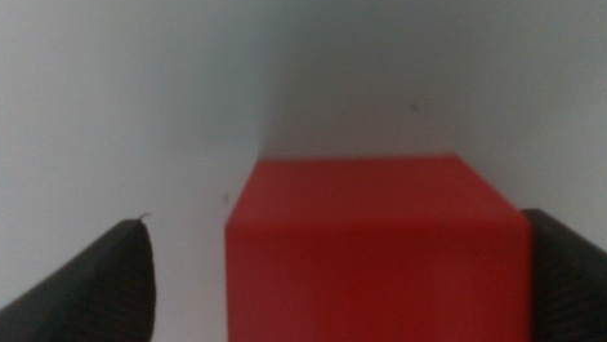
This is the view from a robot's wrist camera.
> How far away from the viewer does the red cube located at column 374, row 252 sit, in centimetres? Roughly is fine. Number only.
10
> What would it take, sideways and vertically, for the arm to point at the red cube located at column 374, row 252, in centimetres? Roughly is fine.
1 to the right, 1 up
